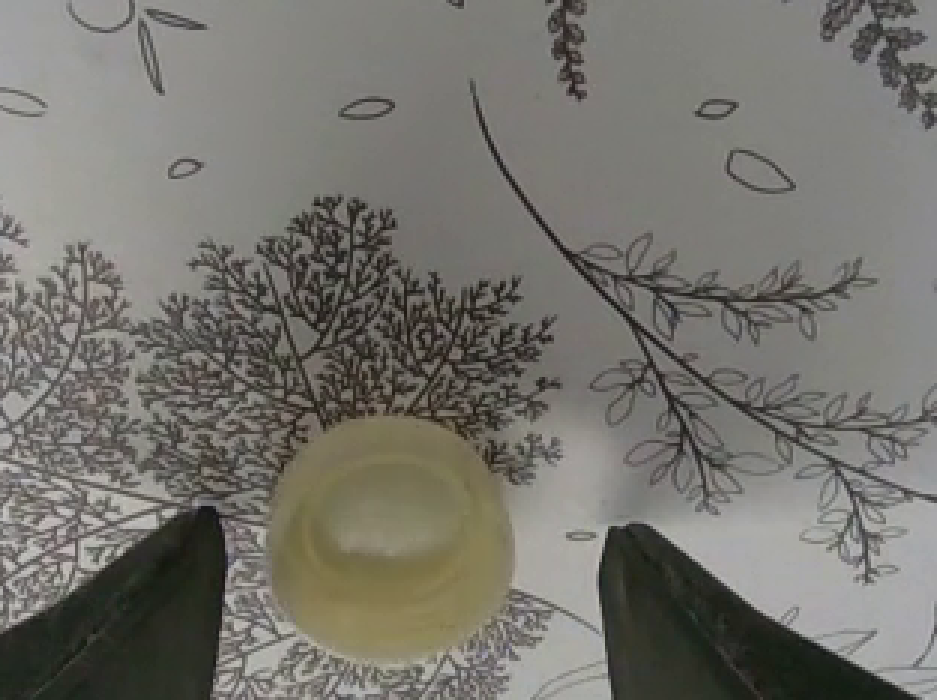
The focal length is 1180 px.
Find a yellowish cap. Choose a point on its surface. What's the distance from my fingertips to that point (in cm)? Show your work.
Where the fingertips would meet: at (408, 541), depth ≈ 14.9 cm
Yellowish cap: at (393, 545), depth ≈ 13.8 cm
Forward = object depth − fingertip depth = 13.8 − 14.9 = -1.1 cm
Right of the fingertips ≈ -0.2 cm
Down from the fingertips ≈ -0.1 cm
Total distance = √(forward² + right² + down²) = √((-1.1)² + (-0.2)² + (-0.1)²) = 1.1 cm
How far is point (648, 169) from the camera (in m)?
0.130
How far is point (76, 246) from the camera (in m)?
0.135
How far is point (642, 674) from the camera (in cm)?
12.0
